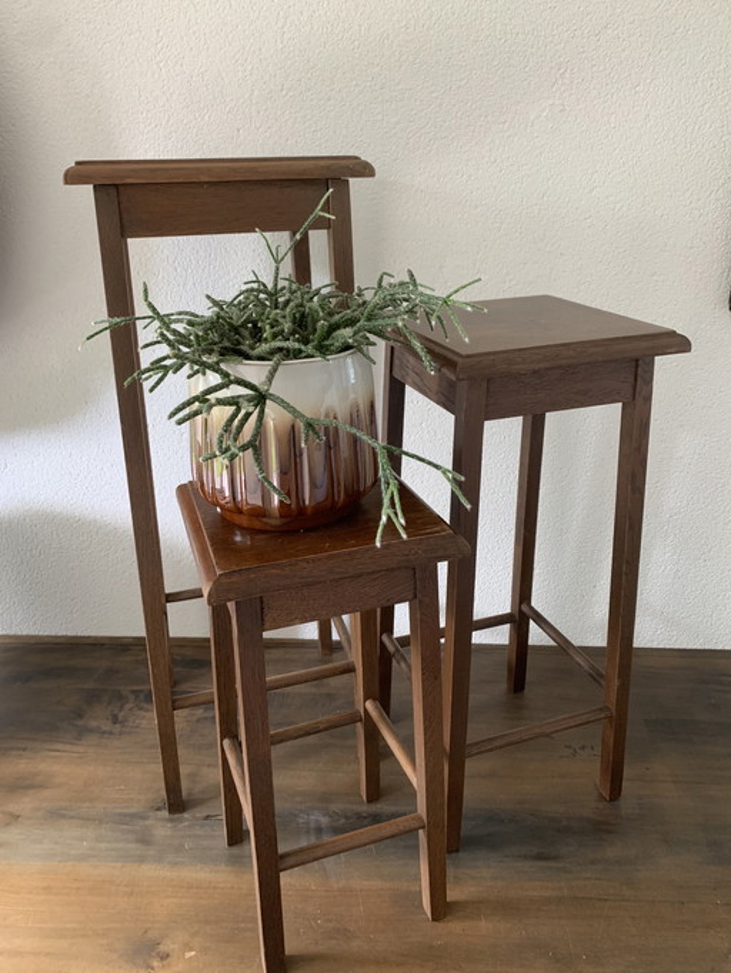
What's the depth of the glazed pot with drip glaze seen at (286, 450) in this frame? Measure in m.
=> Estimated at 0.905 m.
I want to know how far the wooden plant stand seen at (196, 213) is from the camera. Measure in m.
=> The depth is 1.014 m.
Range to the point at (339, 549)? Measure in m.
=> Approximately 0.910 m.
